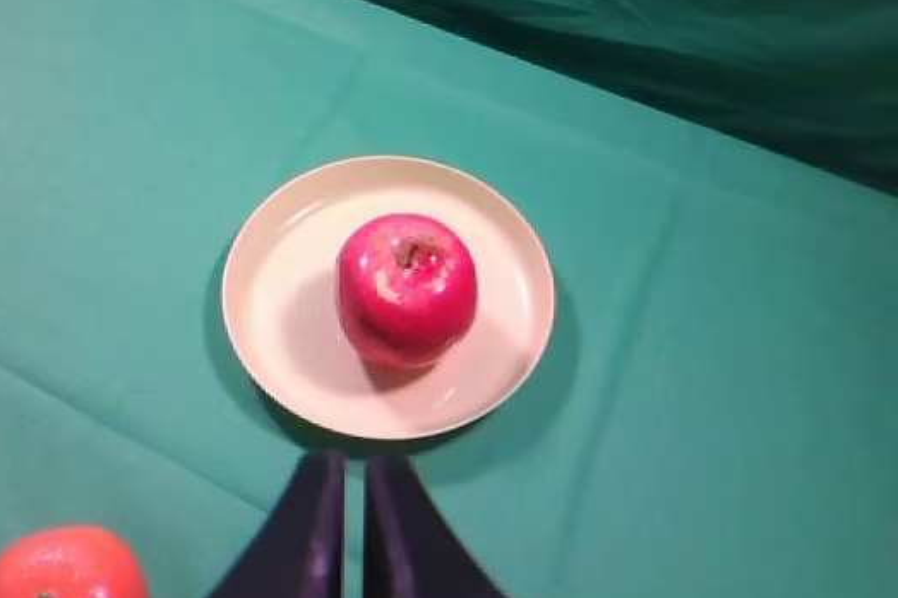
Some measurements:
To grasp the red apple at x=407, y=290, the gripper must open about 0.071 metres.
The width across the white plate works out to 0.184 metres.
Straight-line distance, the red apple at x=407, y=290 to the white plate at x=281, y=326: 0.097 metres.
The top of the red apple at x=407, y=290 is 0.073 metres above the tabletop.
